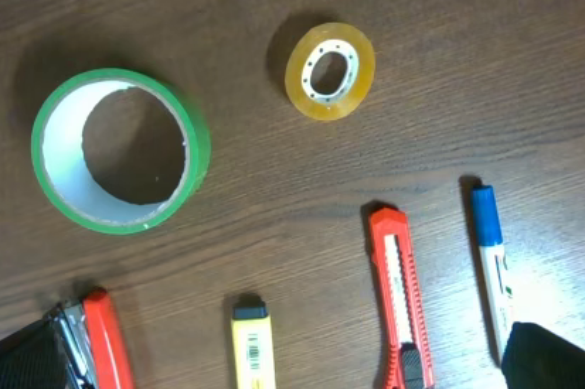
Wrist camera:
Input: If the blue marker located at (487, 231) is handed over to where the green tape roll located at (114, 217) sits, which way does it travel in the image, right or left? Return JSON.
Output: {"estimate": "left"}
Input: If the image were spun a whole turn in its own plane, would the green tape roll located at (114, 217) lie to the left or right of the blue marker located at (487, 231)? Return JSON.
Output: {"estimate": "left"}
